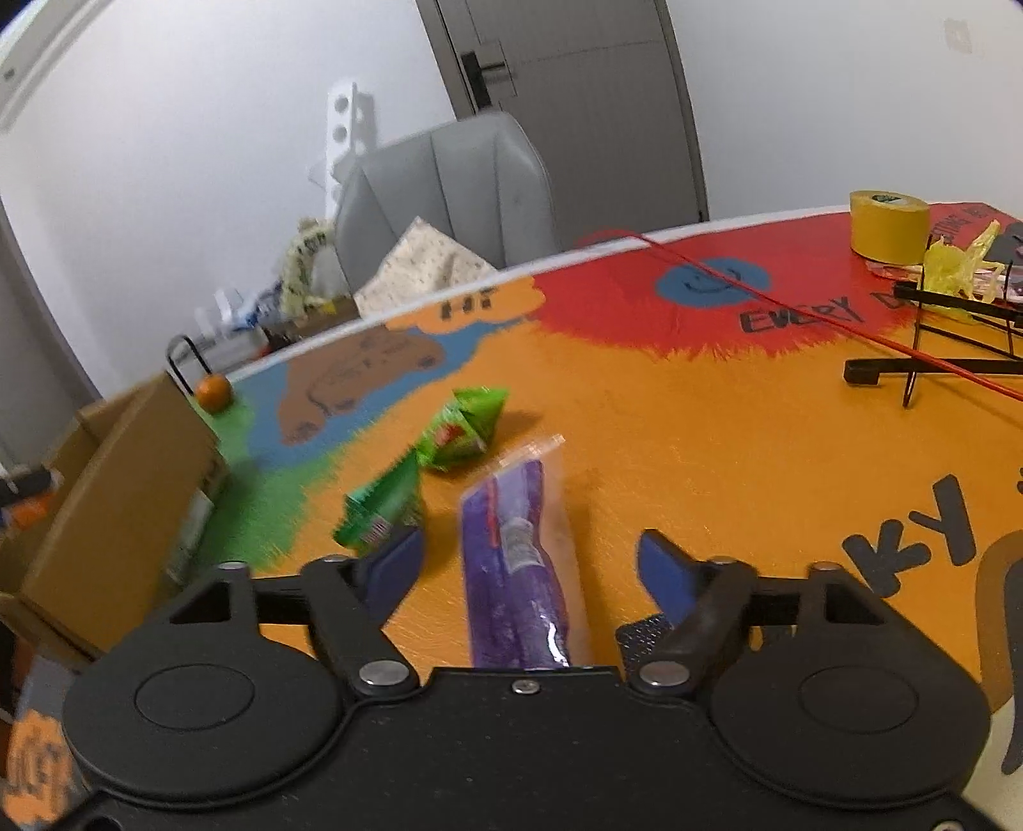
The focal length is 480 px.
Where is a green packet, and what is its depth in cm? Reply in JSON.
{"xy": [460, 434], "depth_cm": 25.4}
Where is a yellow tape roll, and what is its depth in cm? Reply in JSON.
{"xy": [889, 223], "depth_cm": 28.5}
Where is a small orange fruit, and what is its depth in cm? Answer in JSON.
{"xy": [215, 394], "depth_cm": 42.9}
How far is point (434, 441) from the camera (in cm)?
25.7
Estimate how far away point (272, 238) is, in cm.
171.7
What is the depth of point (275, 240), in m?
1.726
